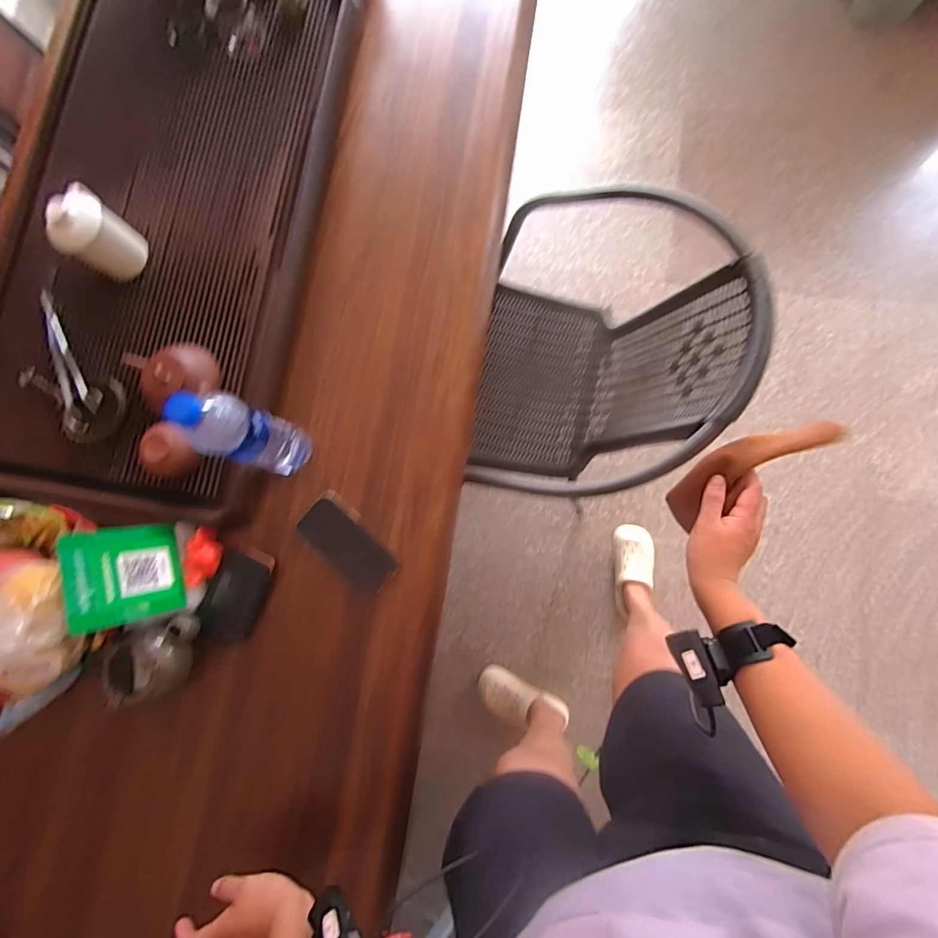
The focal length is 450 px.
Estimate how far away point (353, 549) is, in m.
0.62
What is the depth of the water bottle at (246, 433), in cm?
53.2
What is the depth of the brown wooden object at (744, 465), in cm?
48.6
